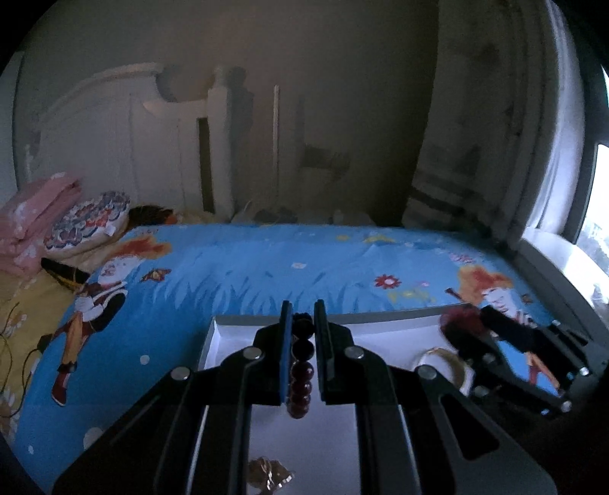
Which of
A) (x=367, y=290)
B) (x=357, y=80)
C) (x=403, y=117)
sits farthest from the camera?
(x=403, y=117)

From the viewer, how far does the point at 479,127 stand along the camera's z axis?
453mm

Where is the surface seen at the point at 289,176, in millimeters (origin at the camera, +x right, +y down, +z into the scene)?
(-54, -277, 853)

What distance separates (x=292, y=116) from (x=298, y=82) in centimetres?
13.4

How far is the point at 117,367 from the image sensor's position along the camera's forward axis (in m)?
0.167

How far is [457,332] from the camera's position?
12.7cm

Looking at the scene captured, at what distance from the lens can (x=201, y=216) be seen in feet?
2.739

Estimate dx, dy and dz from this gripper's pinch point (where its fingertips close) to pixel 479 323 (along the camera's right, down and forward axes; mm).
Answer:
(131, 19, 3)

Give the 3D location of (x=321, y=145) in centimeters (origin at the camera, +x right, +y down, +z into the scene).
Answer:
(6.6, -38.6, 80.3)

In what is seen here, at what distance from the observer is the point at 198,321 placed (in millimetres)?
240

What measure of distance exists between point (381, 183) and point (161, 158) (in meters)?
0.886

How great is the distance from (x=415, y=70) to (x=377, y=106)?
0.794 ft

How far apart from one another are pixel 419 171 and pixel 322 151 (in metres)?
0.362

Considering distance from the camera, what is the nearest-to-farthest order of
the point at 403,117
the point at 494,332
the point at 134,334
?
the point at 494,332 → the point at 134,334 → the point at 403,117

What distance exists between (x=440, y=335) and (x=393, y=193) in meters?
0.778

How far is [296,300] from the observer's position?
0.284 meters

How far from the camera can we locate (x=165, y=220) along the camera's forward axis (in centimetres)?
70.1

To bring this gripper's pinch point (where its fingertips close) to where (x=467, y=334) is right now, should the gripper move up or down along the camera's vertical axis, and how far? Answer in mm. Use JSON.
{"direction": "down", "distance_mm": 20}

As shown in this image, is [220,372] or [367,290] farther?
[367,290]

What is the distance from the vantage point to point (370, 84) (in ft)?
2.223

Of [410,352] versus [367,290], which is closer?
[410,352]

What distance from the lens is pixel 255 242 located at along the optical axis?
0.386m

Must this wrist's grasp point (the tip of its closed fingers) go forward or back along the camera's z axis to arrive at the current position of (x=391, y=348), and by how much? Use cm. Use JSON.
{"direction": "forward", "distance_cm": 8.7}

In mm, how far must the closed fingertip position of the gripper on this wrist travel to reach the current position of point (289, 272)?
198

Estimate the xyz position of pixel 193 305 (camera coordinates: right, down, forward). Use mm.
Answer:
(-135, 67, 258)

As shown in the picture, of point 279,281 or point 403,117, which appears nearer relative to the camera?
point 279,281

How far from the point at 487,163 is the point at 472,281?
1.289ft
